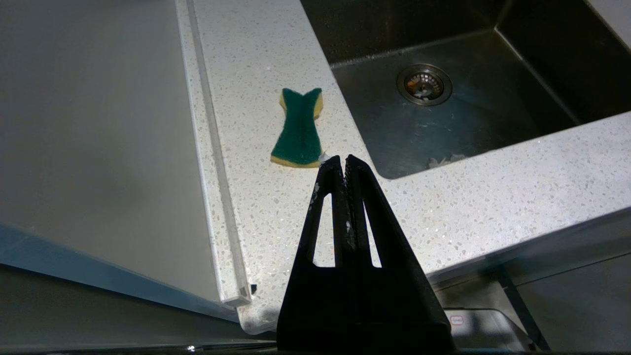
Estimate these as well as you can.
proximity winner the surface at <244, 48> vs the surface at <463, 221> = surface at <463, 221>
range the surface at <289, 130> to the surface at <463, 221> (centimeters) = 20.4
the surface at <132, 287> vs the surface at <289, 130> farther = surface at <289, 130>
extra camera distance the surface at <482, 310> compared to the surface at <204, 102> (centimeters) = 52.9
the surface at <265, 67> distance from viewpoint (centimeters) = 42.7
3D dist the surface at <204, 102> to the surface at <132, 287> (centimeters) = 23.8
